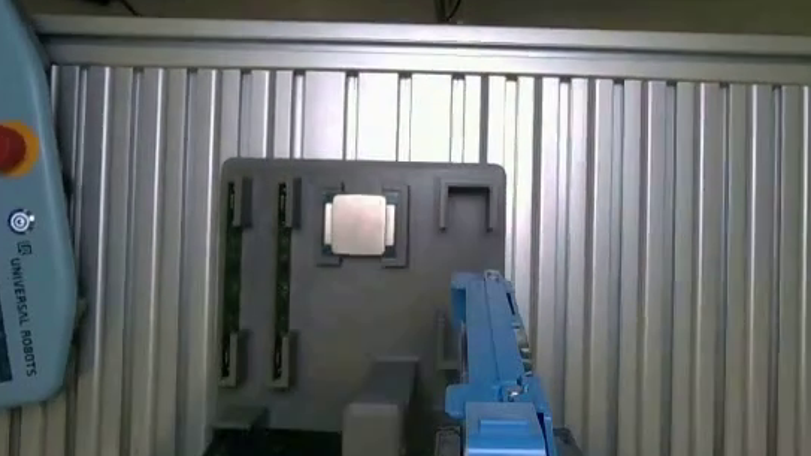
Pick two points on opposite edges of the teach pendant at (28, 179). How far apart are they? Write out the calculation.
Real size ≈ 25.6 cm
Endpoints: (28, 26), (28, 404)
Size in pixels = 404 - 26 = 378 px
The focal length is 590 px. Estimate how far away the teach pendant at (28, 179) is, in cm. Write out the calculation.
Distance = focal length · real size / size in pixels = 590 · 25.6 / 378 = 40.0 cm
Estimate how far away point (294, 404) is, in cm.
41.5
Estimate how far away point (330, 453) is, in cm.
37.0
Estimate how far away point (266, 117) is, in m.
0.43
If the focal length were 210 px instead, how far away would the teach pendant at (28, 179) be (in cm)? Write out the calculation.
Distance = focal length · real size / size in pixels = 210 · 25.6 / 378 = 14.2 cm
